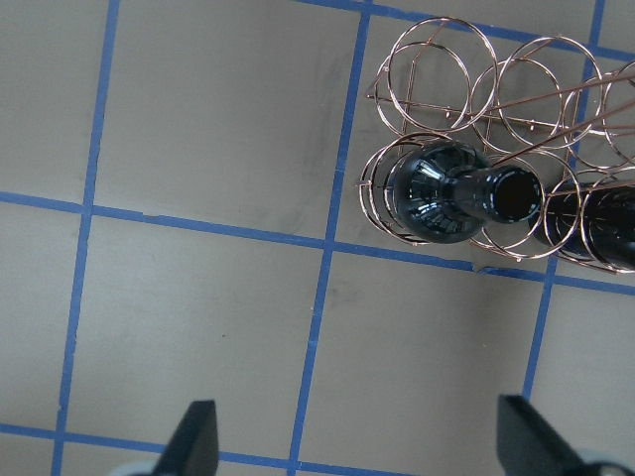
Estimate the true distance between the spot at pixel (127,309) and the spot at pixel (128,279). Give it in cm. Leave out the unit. 3.2
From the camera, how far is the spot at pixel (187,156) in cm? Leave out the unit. 46.1
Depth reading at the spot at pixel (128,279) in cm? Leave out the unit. 46.9
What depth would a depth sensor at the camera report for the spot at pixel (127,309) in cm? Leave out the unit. 47.2
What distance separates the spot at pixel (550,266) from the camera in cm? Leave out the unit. 48.5
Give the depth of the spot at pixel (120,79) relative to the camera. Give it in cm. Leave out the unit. 45.1
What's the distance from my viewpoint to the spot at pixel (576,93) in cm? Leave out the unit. 47.0
